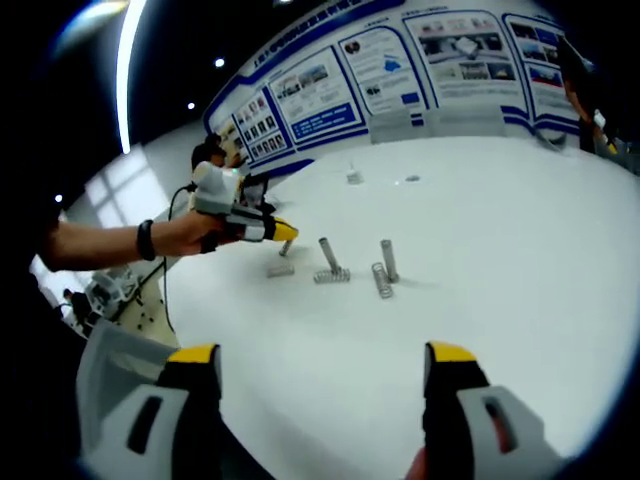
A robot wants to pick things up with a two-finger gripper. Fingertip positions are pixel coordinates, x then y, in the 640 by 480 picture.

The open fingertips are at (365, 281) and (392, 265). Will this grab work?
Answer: No

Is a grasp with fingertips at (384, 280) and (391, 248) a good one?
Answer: Yes

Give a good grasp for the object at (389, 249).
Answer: [[383, 272], [394, 253]]

